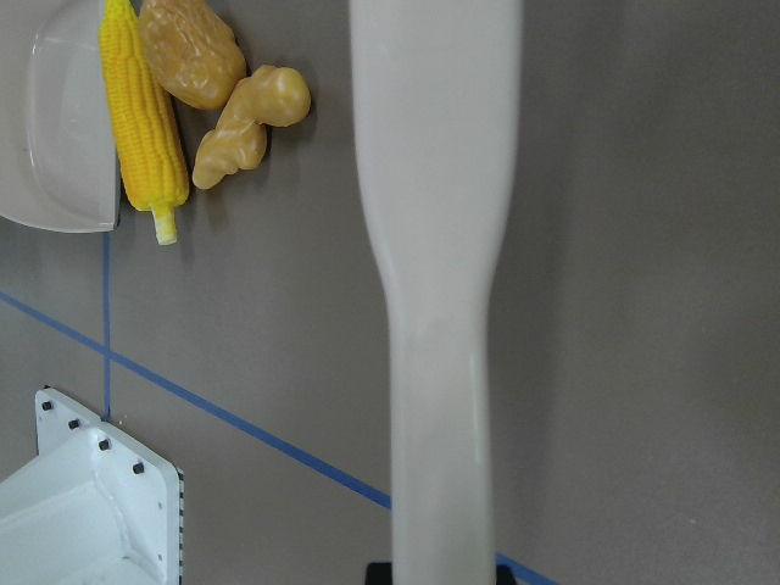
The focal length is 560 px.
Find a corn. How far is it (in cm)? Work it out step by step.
Position in the image: (155, 177)
Opposite edges: (112, 128), (172, 114)
Size in the image = sqrt((172 - 112)^2 + (128 - 114)^2) = 62 px
Real size ≈ 4.8 cm
Distance from the camera = focal length * real size / size in the image = 560 * 4.8 / 62 = 43.4 cm
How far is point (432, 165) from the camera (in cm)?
13.4
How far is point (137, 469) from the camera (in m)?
0.55
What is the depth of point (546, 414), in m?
0.32
